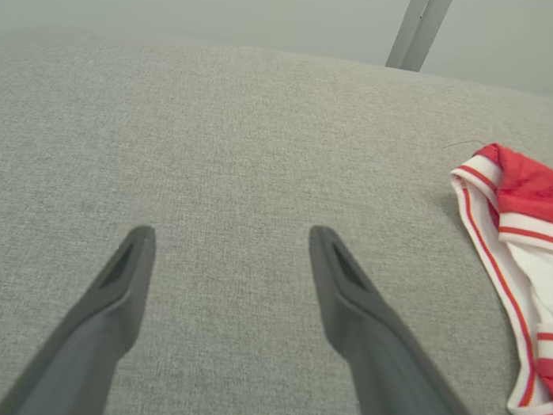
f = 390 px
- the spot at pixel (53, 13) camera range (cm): 66.6
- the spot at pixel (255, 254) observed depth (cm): 20.6
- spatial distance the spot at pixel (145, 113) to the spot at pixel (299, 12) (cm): 53.7
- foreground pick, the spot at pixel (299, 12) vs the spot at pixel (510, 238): spot at pixel (510, 238)
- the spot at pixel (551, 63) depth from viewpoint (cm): 82.5
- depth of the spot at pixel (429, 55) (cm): 79.8
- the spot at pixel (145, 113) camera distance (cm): 28.1
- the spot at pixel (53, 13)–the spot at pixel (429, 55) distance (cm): 72.2
